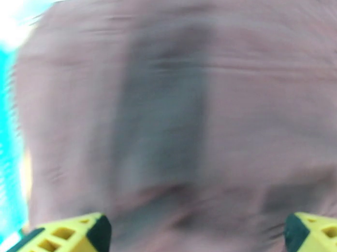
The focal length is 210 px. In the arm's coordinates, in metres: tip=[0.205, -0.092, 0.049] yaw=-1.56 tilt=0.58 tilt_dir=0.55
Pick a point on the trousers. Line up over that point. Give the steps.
Trousers: pixel (202, 110)
Where the gripper would land: (222, 202)
Gap right in the picture ≈ -0.013 m
Gap up in the picture ≈ 0.060 m
Picture right, in the arm's axes = (cos(yaw), sin(yaw)) = (cos(-1.56), sin(-1.56)) = (0.011, -1.000)
Picture up, in the arm's axes = (-sin(yaw), cos(yaw)) = (1.000, 0.011)
Move = gap right × picture right + gap up × picture up = -0.013 × (0.011, -1.000) + 0.060 × (1.000, 0.011) = (0.060, 0.014) m
Goal = tip + move = (0.205, -0.092) + (0.060, 0.014) = (0.265, -0.078) m
Distance to move = √(0.060² + 0.014²) = 0.062 m
Lined up to begin with (within 0.02 m)? 0.062 ≥ 0.02, so no
